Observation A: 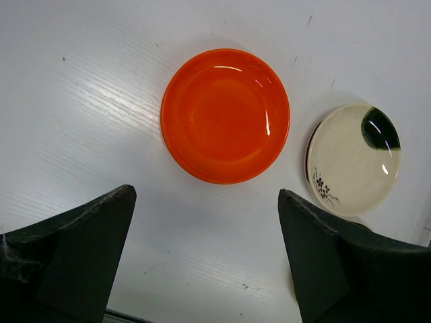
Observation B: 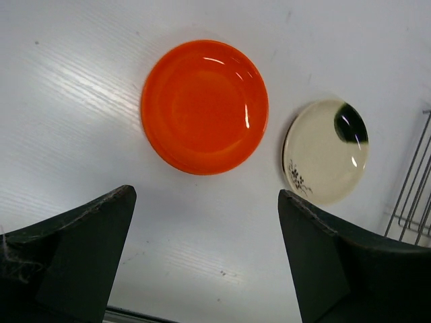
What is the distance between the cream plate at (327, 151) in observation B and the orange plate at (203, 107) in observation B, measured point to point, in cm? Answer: approximately 19.9 cm
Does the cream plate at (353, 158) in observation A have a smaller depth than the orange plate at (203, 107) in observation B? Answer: no
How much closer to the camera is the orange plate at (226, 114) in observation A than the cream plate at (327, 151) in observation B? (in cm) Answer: 7.7 cm
